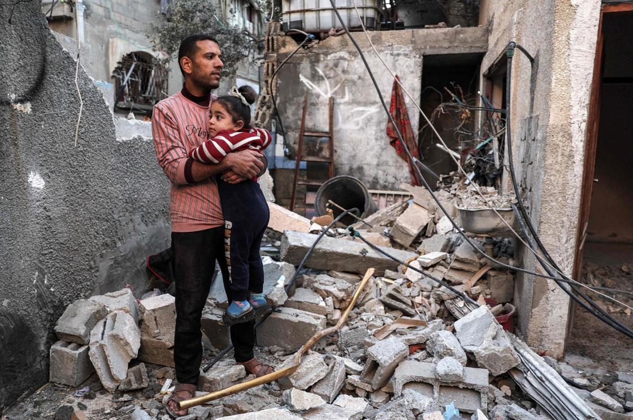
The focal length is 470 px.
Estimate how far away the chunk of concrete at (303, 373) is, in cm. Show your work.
Edges: (283, 388), (322, 354)
Real size ≈ 33.5 cm
Size in pixels = √((322 - 283)² + (388 - 354)²) = 52 px
Distance from the camera = focal length · real size / size in pixels = 470 · 33.5 / 52 = 302.8 cm
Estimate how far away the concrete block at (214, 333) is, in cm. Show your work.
Edges: (204, 311), (226, 348)
Real size ≈ 33.3 cm
Size in pixels = √((226 - 204)² + (348 - 311)²) = 43 px
Distance from the camera = focal length · real size / size in pixels = 470 · 33.3 / 43 = 364.0 cm
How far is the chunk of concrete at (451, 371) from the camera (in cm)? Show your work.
Edges: (434, 369), (463, 369)
Real size ≈ 18.0 cm
Size in pixels = 463 - 434 = 29 px
Distance from the camera = focal length · real size / size in pixels = 470 · 18.0 / 29 = 291.7 cm
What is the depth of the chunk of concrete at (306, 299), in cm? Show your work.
Edges: (285, 302), (328, 312)
Real size ≈ 37.5 cm
Size in pixels = √((328 - 285)² + (312 - 302)²) = 44 px
Distance from the camera = focal length · real size / size in pixels = 470 · 37.5 / 44 = 400.6 cm
